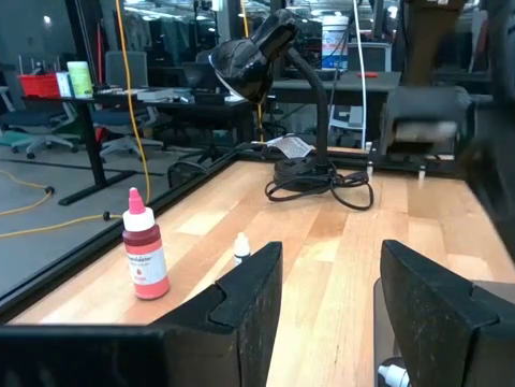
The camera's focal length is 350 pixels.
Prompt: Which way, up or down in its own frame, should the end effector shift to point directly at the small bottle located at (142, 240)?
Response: Down.

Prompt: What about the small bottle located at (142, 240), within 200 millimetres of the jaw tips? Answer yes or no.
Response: No.

